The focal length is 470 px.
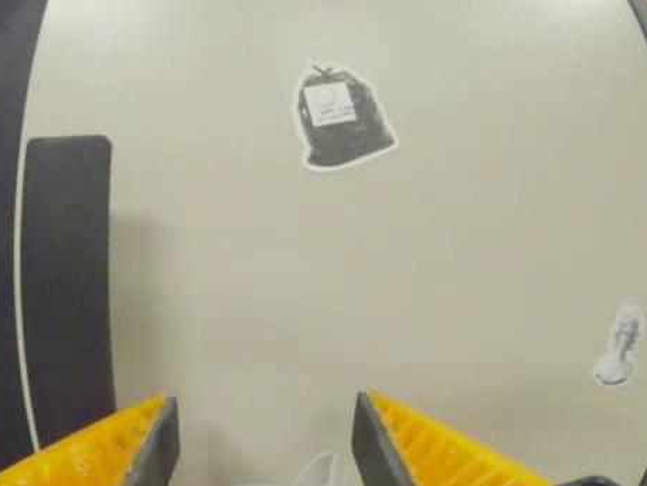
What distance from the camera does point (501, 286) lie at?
20.0cm

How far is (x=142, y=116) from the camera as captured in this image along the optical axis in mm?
195

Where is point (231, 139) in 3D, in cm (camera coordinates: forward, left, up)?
(19.8, 4.1, 5.3)

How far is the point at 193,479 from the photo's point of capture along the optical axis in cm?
17.7

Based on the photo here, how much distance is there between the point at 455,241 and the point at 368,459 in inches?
4.51

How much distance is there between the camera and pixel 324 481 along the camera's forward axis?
182mm

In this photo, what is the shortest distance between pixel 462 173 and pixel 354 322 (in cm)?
9.2

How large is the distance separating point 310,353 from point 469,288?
7.8 centimetres

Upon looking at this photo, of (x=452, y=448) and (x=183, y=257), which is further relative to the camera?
(x=183, y=257)

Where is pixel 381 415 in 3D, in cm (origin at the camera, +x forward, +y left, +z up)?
(13.5, -2.0, -6.2)

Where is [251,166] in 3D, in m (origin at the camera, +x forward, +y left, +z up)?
(0.197, 0.032, 0.039)

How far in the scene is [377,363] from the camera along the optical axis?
7.53 inches

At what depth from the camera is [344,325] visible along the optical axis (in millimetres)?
192

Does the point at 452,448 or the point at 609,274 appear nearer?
the point at 452,448

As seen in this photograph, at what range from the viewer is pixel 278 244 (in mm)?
194

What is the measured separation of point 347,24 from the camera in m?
0.211

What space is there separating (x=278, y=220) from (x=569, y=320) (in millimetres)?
153

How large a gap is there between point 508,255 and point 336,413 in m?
0.112

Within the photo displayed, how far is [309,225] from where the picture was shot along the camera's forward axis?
196mm

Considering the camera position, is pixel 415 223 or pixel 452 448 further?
pixel 415 223

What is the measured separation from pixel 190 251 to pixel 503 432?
0.176 meters
